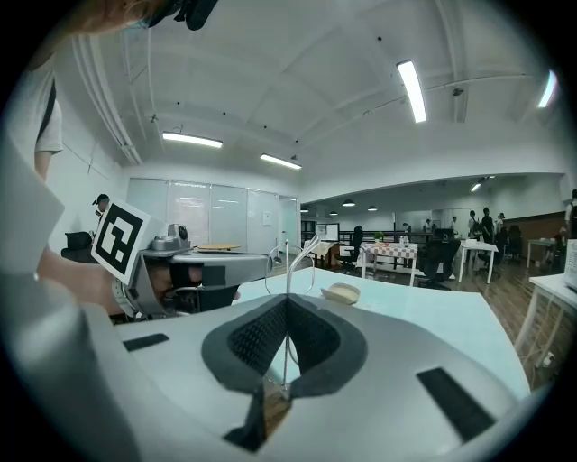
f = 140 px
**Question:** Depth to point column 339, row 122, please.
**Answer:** Looks like 8.7 feet.

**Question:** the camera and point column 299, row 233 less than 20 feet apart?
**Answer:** Yes.

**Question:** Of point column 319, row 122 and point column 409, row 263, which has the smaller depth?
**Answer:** Going with point column 319, row 122.

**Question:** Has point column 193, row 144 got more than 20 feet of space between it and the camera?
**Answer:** No.

